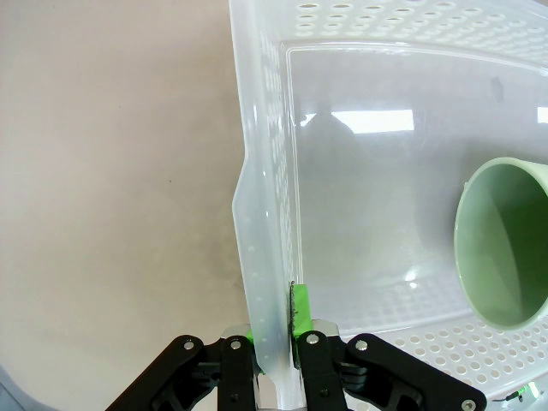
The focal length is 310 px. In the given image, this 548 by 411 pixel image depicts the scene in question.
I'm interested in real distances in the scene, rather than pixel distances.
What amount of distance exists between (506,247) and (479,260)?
31mm

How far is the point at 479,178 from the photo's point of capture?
0.577ft

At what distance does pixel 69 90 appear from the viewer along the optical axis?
0.168 meters

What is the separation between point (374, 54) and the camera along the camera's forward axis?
0.163m

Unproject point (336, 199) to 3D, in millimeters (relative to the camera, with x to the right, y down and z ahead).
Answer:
(43, -8, 191)

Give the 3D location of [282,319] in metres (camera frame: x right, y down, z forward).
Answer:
(0.005, 0.038, 0.106)

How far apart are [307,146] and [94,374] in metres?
0.290

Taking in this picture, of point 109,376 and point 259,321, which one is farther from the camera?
point 109,376

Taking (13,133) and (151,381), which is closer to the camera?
(151,381)

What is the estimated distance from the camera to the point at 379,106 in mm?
172

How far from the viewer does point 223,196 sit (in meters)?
0.201

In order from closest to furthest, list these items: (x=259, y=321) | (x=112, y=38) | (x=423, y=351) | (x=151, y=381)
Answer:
1. (x=151, y=381)
2. (x=259, y=321)
3. (x=112, y=38)
4. (x=423, y=351)

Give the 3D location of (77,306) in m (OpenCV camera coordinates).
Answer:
(-0.160, 0.080, 0.220)

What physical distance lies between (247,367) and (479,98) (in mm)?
213

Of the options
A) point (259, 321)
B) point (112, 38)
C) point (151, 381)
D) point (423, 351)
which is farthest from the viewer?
point (423, 351)

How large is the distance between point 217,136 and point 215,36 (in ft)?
0.207

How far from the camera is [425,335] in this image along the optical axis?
0.220 metres

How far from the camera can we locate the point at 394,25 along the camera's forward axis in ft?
0.447

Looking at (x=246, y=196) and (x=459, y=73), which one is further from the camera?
(x=459, y=73)

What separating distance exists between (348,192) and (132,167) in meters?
0.140

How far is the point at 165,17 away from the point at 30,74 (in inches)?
4.33

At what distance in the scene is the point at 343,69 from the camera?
0.547 ft

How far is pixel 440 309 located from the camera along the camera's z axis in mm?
221
